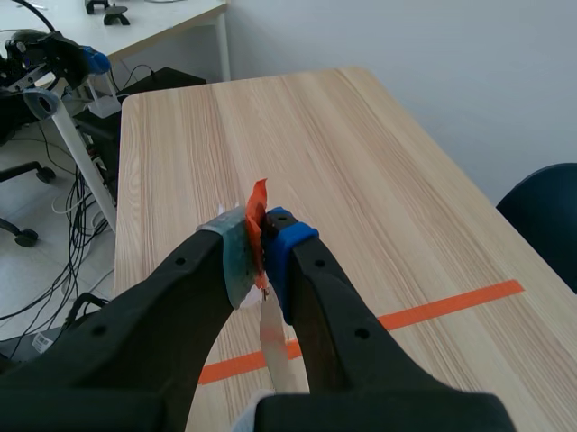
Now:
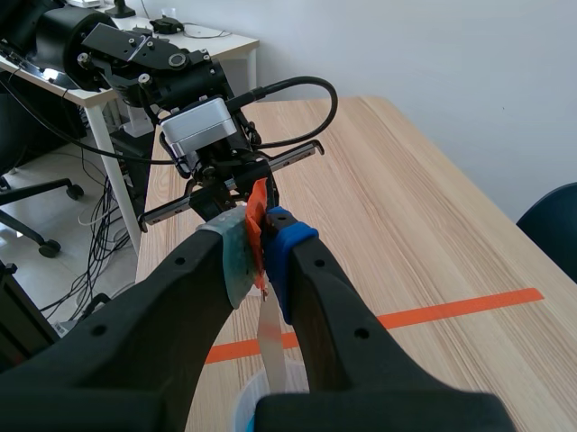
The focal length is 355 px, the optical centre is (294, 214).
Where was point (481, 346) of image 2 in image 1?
[464, 347]
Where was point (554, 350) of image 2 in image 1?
[533, 345]
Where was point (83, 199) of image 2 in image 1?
[55, 182]
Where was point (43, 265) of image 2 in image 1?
[22, 256]
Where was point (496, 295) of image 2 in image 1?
[478, 291]
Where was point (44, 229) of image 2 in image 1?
[18, 218]
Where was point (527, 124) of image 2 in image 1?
[511, 91]
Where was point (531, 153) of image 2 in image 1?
[514, 120]
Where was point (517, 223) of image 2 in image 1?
[498, 206]
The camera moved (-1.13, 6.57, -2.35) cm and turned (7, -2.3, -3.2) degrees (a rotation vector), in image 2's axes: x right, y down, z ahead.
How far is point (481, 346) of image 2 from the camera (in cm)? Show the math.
Match in image 1: (464, 347)
Lens distortion: small
Corrected for the turn = (464, 347) rotated by (-7, 2.3, 3.2) degrees = (483, 413)
Shift in y = 413 - 346 = 67 px
Pixels from centre = 413 - 214 = 199 px
Depth = (focal length * move down - pixels from centre * move ahead) / shift = (355 * 6.57 - 199 * (-2.35)) / 67 = (2332.35 - (-467.65)) / 67 = 2800 / 67 = 41.8 cm
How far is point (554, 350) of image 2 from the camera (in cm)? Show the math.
Match in image 1: (533, 345)
Lens distortion: too large to triangulate
Depth: about 41.9 cm
